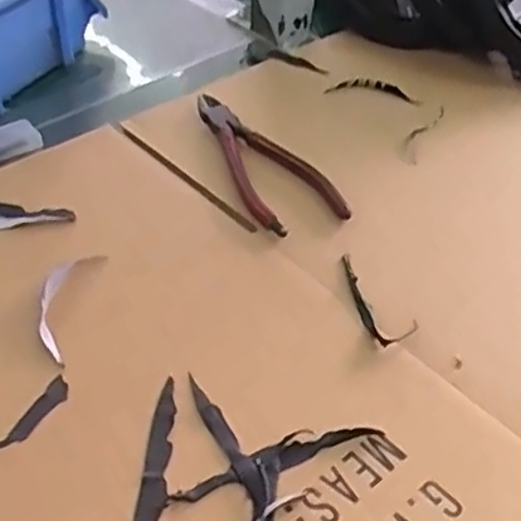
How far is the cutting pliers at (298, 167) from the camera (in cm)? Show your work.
Edges: (197, 108), (351, 216)
Physical span across the line of sight ~ 12.6 cm
Apparent span = sqrt((351 - 197)**2 + (216 - 108)**2) = 188 px
Focal length ~ 750 px
Distance = focal length * physical span / apparent span = 750 * 12.6 / 188 = 50.3 cm
